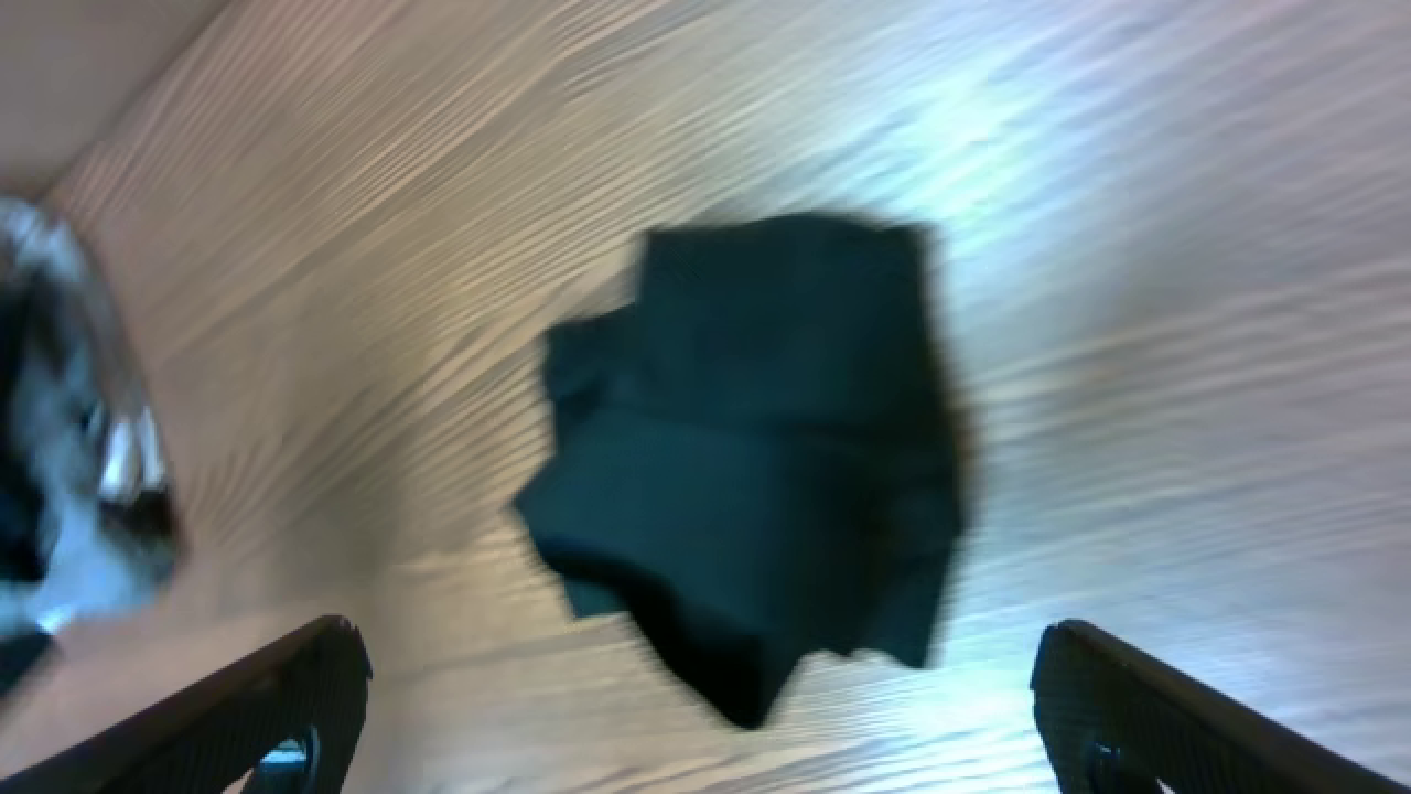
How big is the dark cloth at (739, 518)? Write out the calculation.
Physical span ≈ 19.7 cm
Endpoints: (707, 228), (762, 719)
Apparent span = sqrt((762 - 707)^2 + (719 - 228)^2) = 494 px
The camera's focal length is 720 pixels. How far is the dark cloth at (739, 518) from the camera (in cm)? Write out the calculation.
Distance = focal length * physical span / apparent span = 720 * 19.7 / 494 = 28.7 cm
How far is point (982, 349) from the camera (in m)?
0.311
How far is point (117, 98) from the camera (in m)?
0.503
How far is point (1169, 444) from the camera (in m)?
0.289
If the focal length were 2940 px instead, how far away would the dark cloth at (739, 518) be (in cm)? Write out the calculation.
Distance = focal length * physical span / apparent span = 2940 * 19.7 / 494 = 117.2 cm
